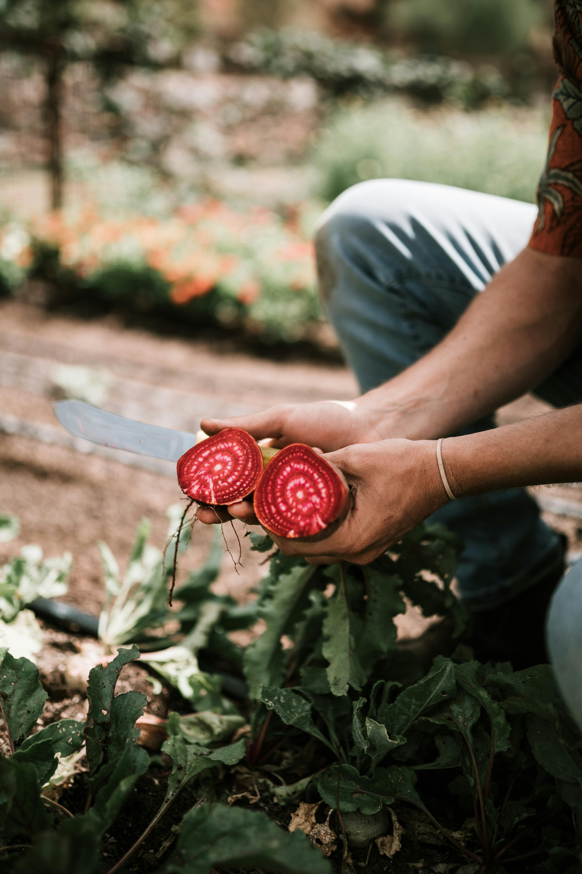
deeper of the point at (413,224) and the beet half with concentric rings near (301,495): point at (413,224)
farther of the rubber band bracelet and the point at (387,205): point at (387,205)
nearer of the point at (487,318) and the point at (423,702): point at (423,702)
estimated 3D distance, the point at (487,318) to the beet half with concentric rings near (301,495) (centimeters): 28.2
